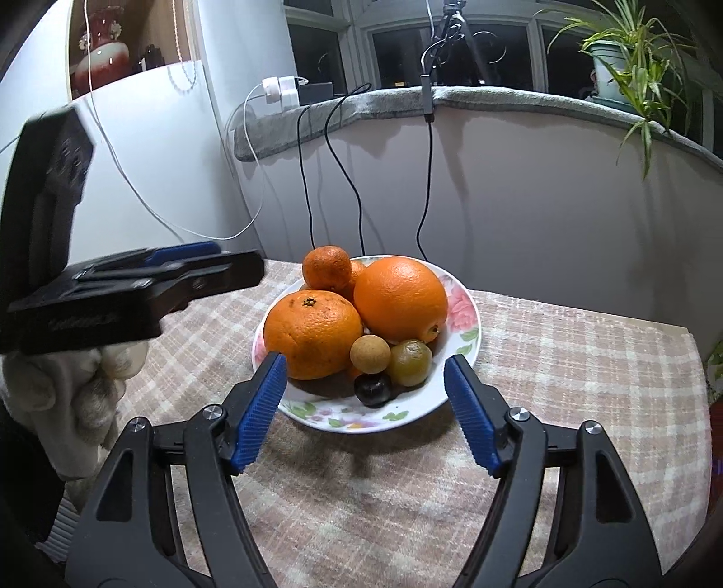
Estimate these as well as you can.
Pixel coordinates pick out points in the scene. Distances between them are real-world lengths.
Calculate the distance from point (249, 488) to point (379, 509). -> 0.090 meters
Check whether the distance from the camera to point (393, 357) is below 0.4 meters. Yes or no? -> Yes
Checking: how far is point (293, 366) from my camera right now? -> 0.168 meters
